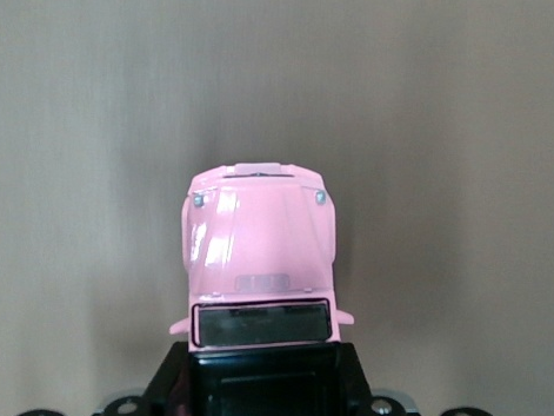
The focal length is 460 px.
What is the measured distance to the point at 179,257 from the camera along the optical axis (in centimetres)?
16.9

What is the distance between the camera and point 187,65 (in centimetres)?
16.3

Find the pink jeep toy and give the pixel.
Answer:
[261,248]

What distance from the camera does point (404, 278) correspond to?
179 millimetres

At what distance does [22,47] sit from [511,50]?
18.2cm

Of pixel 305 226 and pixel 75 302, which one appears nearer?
pixel 305 226

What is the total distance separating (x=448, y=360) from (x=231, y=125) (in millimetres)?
127

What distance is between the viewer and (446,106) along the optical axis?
17.5 cm

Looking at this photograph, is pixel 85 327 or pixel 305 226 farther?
pixel 85 327

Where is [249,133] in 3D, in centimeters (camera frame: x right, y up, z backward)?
(-1.0, 2.7, -16.8)

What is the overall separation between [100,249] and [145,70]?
0.066m

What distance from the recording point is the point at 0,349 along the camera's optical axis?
0.543ft

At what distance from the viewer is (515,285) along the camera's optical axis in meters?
0.184

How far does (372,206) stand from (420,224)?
0.069 ft

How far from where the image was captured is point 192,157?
6.55 inches

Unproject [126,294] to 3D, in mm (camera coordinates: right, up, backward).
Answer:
(-55, -31, -168)

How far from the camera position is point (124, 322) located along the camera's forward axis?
0.555 ft
